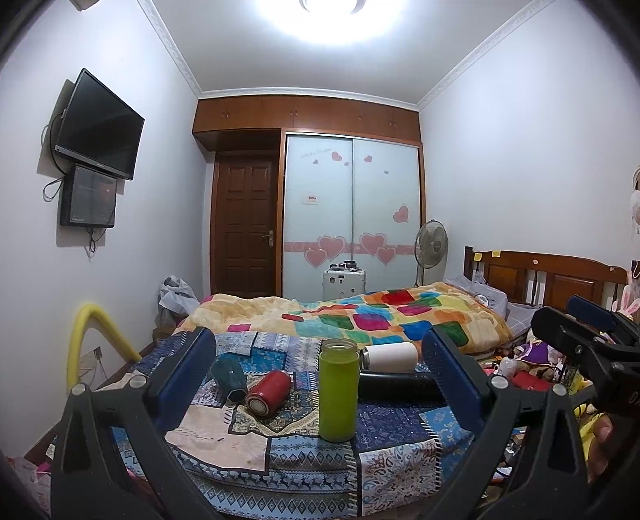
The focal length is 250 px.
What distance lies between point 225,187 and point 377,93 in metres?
2.117

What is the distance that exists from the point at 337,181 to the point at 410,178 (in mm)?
809

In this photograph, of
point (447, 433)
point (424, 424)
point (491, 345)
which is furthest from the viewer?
point (491, 345)

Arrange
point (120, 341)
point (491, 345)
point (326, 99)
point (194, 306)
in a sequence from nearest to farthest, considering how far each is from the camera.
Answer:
1. point (491, 345)
2. point (120, 341)
3. point (194, 306)
4. point (326, 99)

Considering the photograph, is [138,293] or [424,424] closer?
[424,424]

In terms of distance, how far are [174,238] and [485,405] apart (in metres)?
2.442

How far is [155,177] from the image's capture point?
1.590 meters

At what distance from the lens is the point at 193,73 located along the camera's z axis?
5.540 feet

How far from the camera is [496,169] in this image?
1.347 meters

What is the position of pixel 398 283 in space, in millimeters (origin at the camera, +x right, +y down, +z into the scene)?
(824, 244, 2508)

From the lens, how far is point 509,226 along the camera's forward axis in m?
1.281

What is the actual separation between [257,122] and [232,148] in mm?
658

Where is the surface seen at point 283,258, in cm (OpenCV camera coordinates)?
(-35.5, -1.4, 241.5)

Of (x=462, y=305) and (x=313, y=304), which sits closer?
(x=462, y=305)

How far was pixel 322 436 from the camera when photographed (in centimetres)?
33.8

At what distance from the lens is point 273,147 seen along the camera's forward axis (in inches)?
108.24

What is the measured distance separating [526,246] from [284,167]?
2.177m

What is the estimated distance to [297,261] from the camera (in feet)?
7.970

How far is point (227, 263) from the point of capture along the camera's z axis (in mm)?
2928

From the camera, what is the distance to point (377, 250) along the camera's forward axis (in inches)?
97.54

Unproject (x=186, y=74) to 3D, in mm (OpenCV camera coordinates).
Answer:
(-1279, -1762, 1617)

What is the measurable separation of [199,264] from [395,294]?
232.2 centimetres

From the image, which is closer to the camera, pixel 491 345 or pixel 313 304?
pixel 491 345
